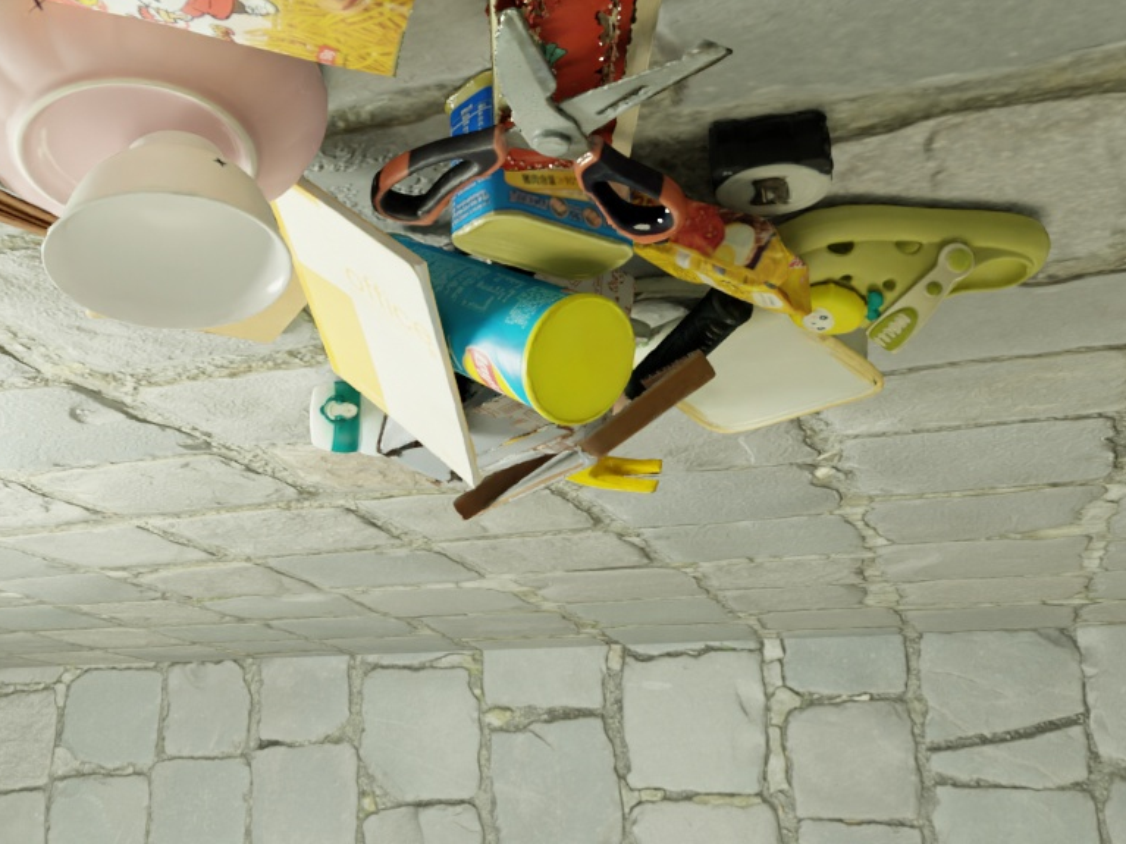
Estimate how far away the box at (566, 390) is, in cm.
91.4
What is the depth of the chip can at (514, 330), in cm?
79.2
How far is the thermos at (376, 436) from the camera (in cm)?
115.2
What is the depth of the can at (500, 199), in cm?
71.3
